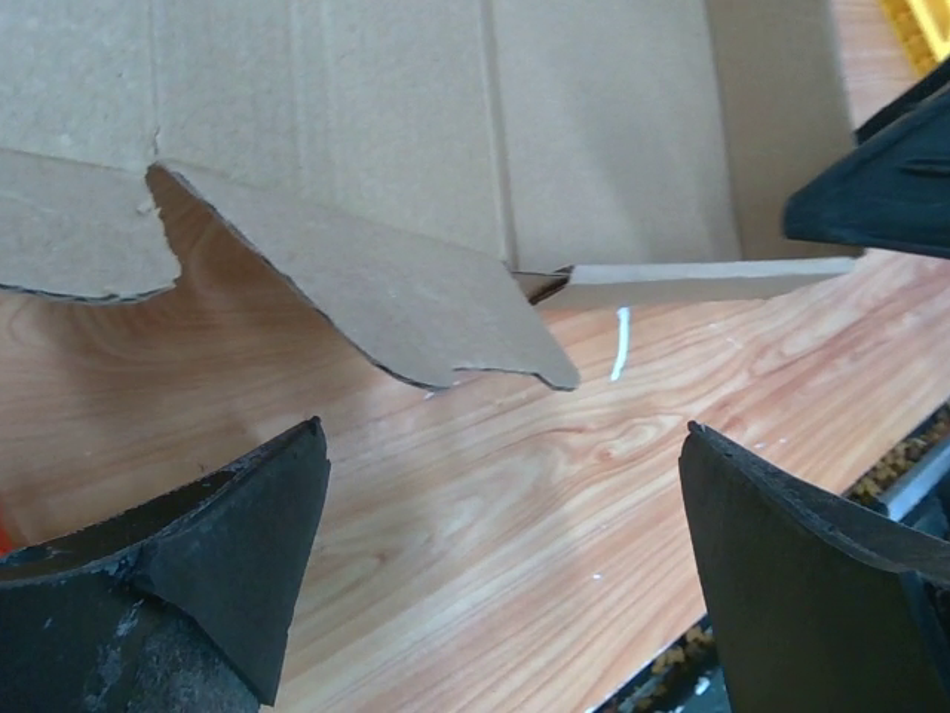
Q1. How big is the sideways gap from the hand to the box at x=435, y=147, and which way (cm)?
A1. 2.3 centimetres to the left

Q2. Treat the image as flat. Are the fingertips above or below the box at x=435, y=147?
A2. below

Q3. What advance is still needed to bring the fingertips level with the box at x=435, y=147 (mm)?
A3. about 100 millimetres

